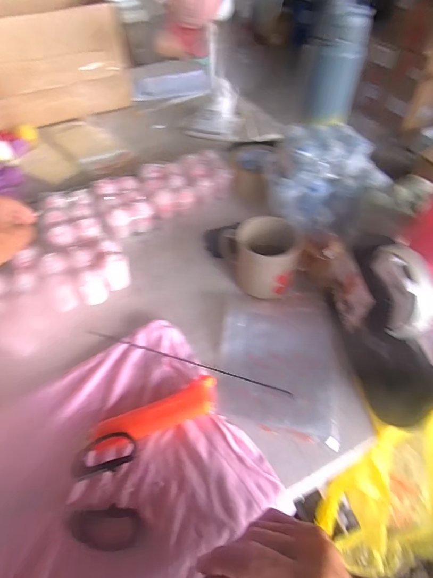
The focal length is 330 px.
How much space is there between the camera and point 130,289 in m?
0.453

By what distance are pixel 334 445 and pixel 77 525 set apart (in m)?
0.247

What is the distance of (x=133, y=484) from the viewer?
306 millimetres

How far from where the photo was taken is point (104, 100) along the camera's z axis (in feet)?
2.758

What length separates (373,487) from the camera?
335 mm

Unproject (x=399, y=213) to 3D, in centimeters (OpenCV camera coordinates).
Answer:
(23.3, -9.6, 41.4)

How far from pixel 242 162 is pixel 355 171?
0.231 metres

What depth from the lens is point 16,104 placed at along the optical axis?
0.752 metres

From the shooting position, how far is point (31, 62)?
0.707 metres

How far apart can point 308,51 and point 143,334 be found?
0.466 m

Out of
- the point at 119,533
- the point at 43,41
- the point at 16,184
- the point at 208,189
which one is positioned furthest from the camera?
the point at 43,41

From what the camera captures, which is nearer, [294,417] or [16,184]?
[294,417]

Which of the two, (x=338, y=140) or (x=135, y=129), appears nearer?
(x=338, y=140)

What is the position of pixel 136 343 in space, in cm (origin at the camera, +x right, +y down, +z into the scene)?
(-9.6, 6.6, 39.3)

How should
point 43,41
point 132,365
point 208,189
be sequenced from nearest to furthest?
point 132,365 < point 208,189 < point 43,41

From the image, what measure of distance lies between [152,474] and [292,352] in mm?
199

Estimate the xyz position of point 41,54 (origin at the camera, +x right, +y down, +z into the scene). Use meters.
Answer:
(-0.380, -0.509, 0.708)

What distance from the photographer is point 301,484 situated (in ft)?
1.012

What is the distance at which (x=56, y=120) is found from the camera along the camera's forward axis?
81.1cm

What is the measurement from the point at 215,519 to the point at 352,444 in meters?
0.150

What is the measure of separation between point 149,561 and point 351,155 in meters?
0.494

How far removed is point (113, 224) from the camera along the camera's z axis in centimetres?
50.1

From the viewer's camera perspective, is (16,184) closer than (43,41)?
Yes
